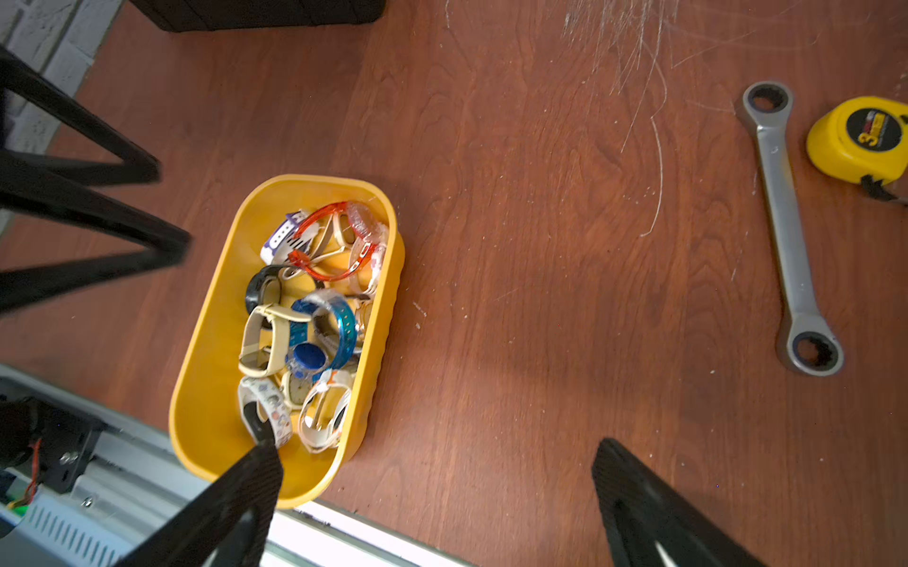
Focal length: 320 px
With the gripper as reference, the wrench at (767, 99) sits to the right.
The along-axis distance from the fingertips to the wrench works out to 27.2 cm.
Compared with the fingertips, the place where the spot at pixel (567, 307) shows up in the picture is higher.
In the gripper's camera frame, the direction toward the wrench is up.
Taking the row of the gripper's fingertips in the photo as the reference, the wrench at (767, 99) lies above it.
